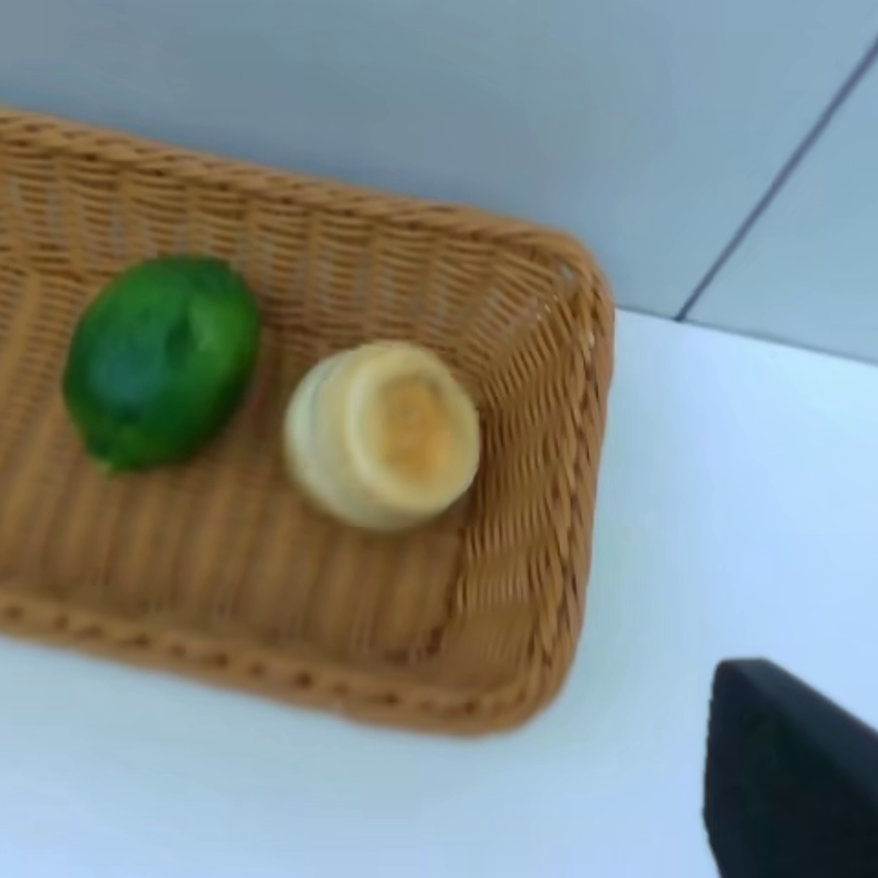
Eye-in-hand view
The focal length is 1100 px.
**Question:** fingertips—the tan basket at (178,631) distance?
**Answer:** approx. 225 millimeters

